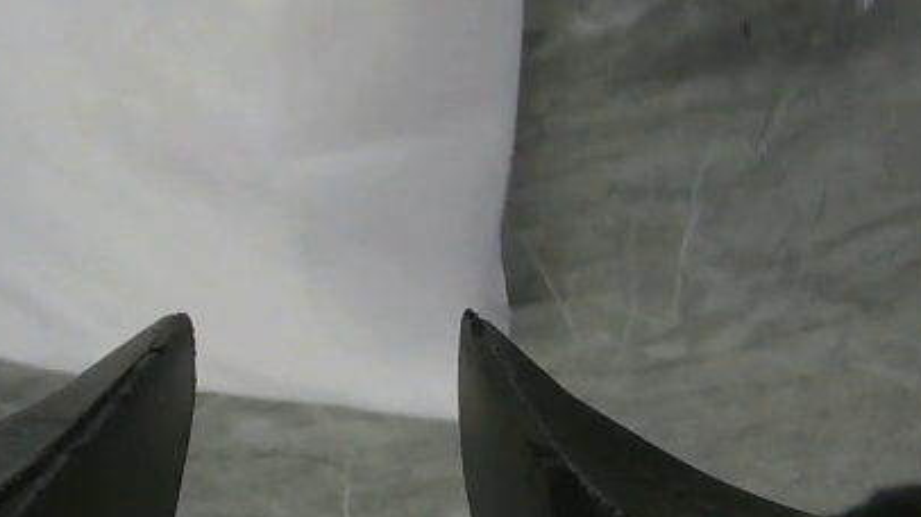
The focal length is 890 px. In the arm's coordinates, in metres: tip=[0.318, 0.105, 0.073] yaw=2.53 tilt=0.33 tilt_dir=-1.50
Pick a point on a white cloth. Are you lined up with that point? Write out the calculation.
White cloth: at (51, 19)
Going straight down, the gripper lands at: (388, 163)
Error right in the picture ≈ -0.074 m
Error up in the picture ≈ 0.027 m
Picture right, in the arm's axes = (cos(yaw), sin(yaw)) = (cos(2.53), sin(2.53)) = (-0.819, 0.574)
Picture up, in the arm's axes = (-sin(yaw), cos(yaw)) = (-0.574, -0.819)
Move = error right · picture right + error up · picture up = -0.074 · (-0.819, 0.574) + 0.027 · (-0.574, -0.819) = (0.045, -0.065) m
Goal = tip + move = (0.318, 0.105) + (0.045, -0.065) = (0.363, 0.040) m
Distance to move = √(0.045² + (-0.065)²) = 0.079 m
Lined up (within 0.02 m)? 0.079 ≥ 0.02, so no
